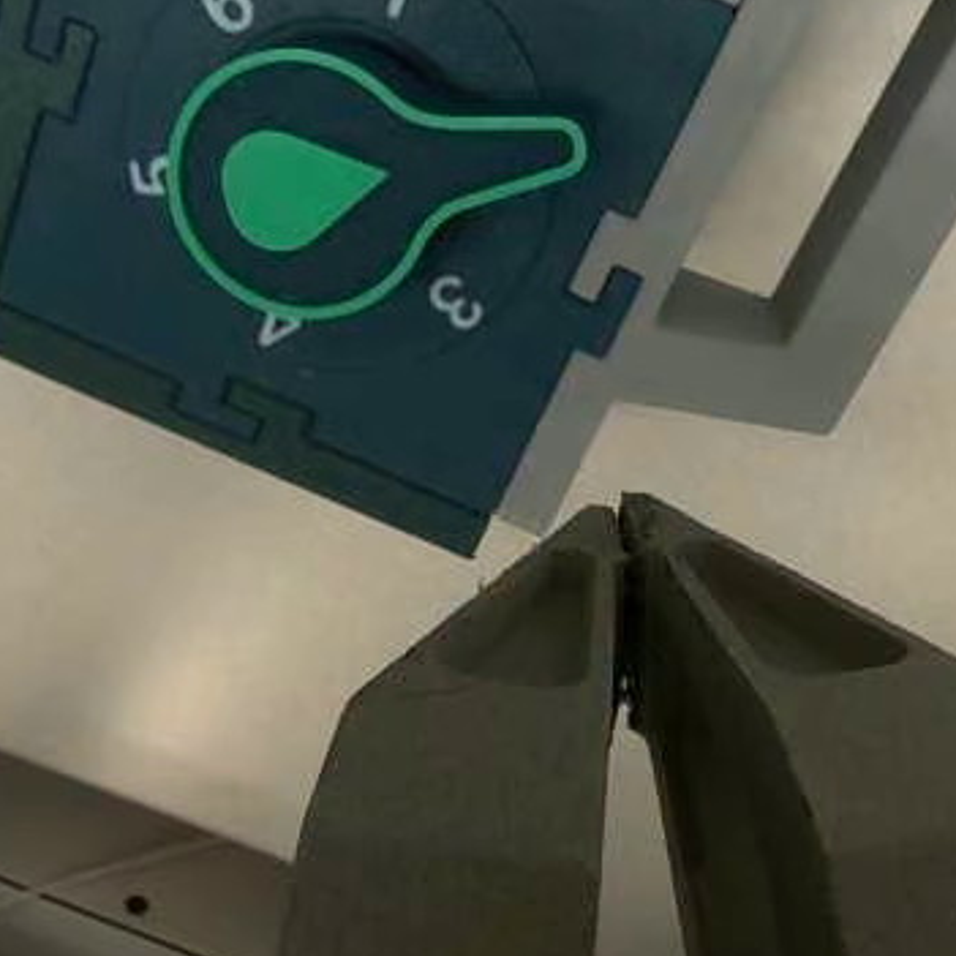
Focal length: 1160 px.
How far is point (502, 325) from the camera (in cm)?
19.9
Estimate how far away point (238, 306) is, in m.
0.20
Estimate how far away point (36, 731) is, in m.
0.35
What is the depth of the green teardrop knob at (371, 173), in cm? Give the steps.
True size ≈ 3.7 cm
Opposite edges: (329, 321), (395, 90)
Size in pixels = √((395 - 329)² + (321 - 90)²) = 240 px
Depth = focal length × true size / size in pixels = 1160 × 3.7 / 240 = 17.9 cm
